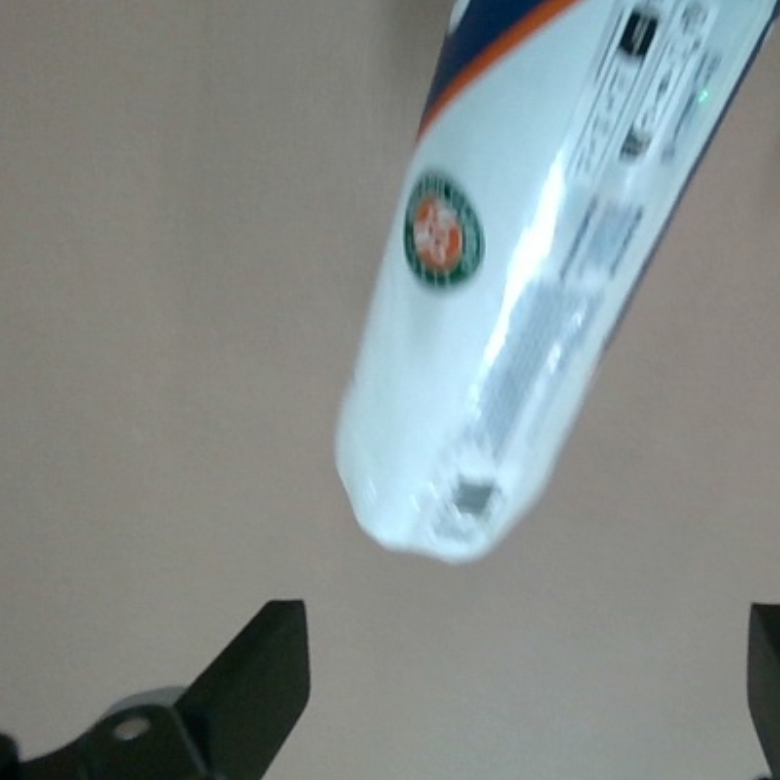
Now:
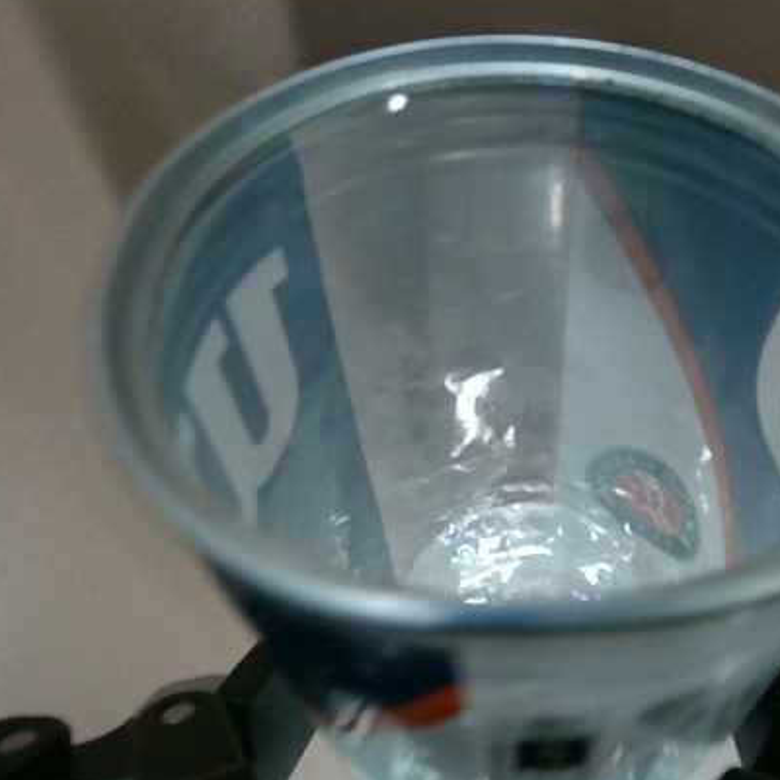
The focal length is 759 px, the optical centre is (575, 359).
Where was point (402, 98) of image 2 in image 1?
out of view
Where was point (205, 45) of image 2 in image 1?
out of view
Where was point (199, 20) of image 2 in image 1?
out of view
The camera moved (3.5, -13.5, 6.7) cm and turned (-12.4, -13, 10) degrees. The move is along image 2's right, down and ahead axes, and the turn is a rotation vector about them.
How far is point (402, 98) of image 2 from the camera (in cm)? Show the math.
Match in image 1: out of view, so can't triangulate
Depth ≈ 9.2 cm
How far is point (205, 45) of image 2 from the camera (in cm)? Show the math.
Match in image 1: out of view, so can't triangulate
Depth ≈ 9.6 cm
